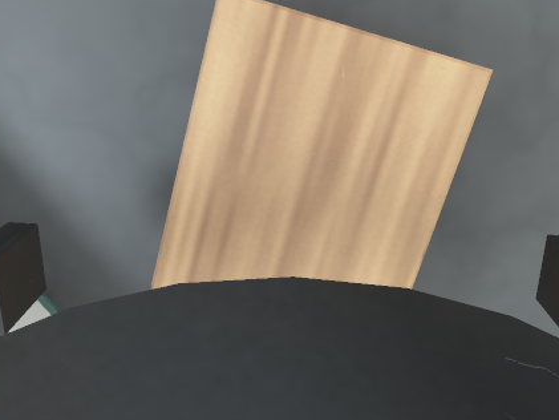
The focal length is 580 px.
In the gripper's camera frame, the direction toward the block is up.
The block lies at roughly 0.108 meters from the camera.
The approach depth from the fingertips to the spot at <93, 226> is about 0.027 meters.
